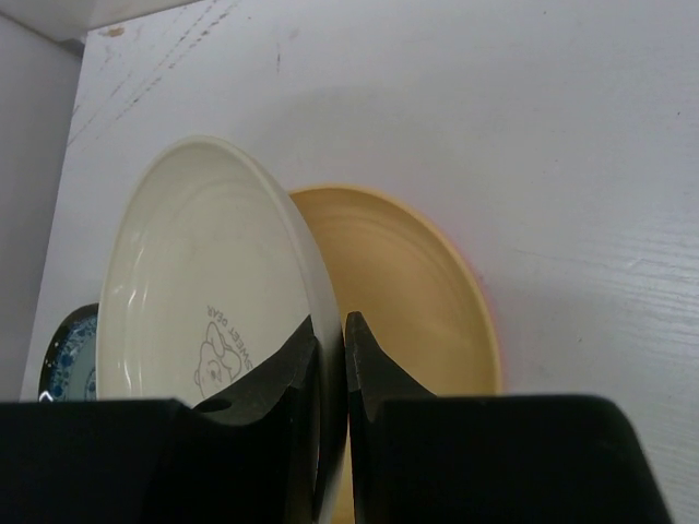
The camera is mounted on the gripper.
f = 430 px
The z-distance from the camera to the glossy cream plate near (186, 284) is 20.9 centimetres.
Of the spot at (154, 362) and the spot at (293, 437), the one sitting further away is the spot at (154, 362).
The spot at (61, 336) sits 38.8 centimetres from the camera.
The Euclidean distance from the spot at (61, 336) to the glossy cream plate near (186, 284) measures 26.2 centimetres.
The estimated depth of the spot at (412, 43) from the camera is 25.2 centimetres.
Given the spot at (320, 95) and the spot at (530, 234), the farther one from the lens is the spot at (320, 95).
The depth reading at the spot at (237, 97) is 32.4 centimetres.
